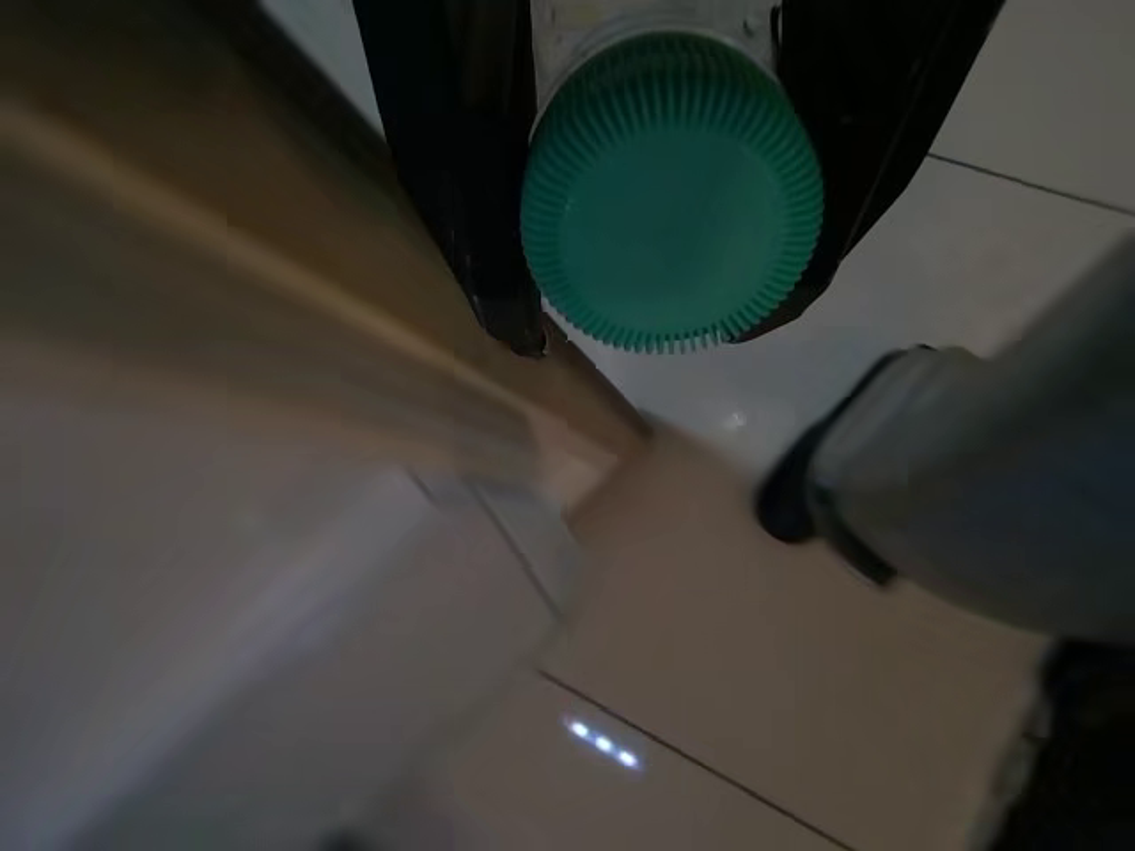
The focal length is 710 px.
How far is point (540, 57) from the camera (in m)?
0.075
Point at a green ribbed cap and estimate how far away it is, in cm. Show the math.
Pixel: (673, 194)
Opposite edges: (587, 334), (752, 59)
Size in the image = √((752 − 587)² + (334 − 59)²) = 321 px
Actual size ≈ 3.1 cm
Depth = focal length × actual size ÷ size in the image = 710 × 3.1 ÷ 321 = 6.9 cm
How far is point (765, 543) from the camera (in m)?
0.637
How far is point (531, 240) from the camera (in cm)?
7.3
